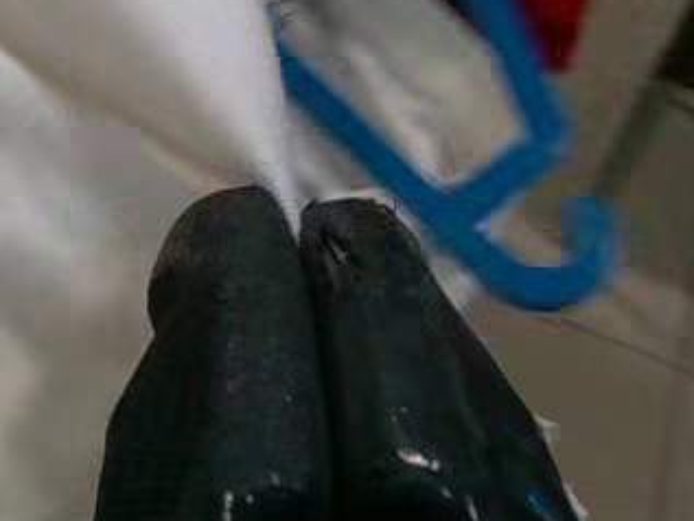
**What's the range from the camera to pixel (377,381)?**
6.9 cm

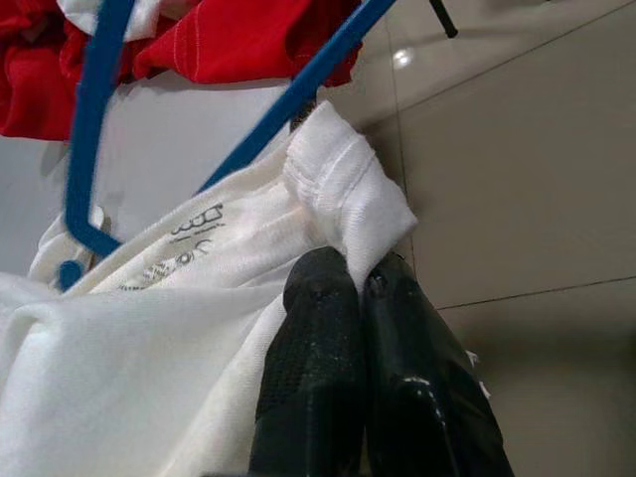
**What's the range from the camera to pixel (308,137)?**
9.1 cm

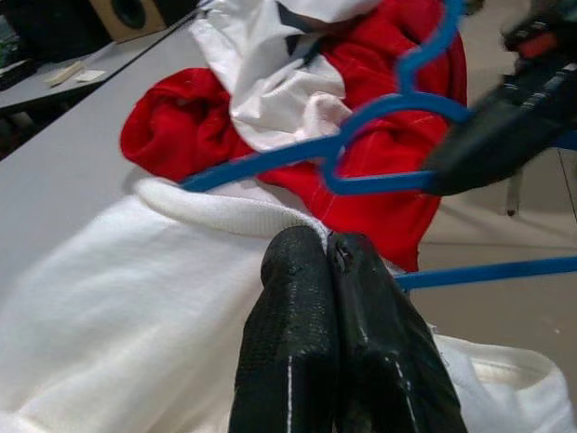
**What's the range from the camera to pixel (566,84)?**
14.4 cm

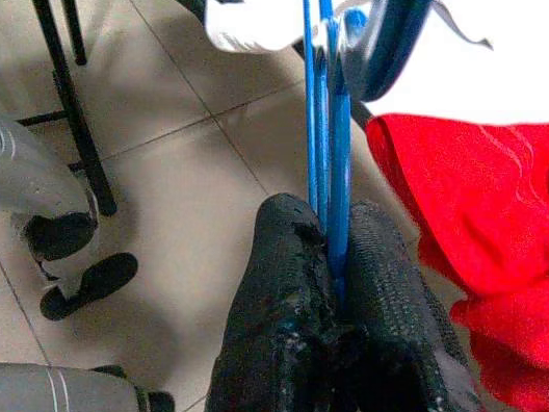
**What's the range from the camera to pixel (447,266)?**
23.9 cm

